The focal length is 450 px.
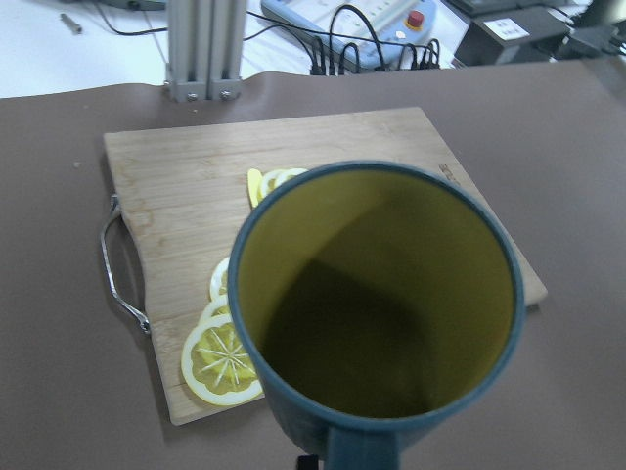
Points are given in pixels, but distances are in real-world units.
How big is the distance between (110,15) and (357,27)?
1.212 ft

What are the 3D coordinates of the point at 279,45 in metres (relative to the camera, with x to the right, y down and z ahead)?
(-0.054, -0.300, 0.711)

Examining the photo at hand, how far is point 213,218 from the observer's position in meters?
0.355

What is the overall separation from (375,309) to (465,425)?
208 mm

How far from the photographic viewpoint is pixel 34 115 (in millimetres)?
385

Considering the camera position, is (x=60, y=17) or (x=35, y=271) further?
(x=60, y=17)

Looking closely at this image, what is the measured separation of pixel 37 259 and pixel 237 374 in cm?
16.5

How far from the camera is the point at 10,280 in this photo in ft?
1.003

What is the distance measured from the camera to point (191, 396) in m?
0.278

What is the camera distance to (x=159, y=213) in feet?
1.133

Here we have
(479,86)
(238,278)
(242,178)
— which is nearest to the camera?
(238,278)

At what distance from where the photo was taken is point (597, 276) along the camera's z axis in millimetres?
458

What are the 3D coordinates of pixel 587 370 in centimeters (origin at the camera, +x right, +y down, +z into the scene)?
(23.5, 11.4, 38.9)

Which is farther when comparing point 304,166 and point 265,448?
point 304,166

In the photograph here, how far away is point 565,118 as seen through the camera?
0.613 meters

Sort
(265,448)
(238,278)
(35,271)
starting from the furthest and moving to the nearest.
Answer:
(35,271), (265,448), (238,278)

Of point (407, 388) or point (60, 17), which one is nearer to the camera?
point (407, 388)

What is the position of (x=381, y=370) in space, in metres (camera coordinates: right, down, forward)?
(0.027, 0.053, 0.180)

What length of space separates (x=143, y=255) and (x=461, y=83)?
0.466 meters

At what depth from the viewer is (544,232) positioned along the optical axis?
1.554 feet

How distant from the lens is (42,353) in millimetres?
286

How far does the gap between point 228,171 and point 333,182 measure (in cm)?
26.8

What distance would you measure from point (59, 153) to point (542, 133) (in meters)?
0.543
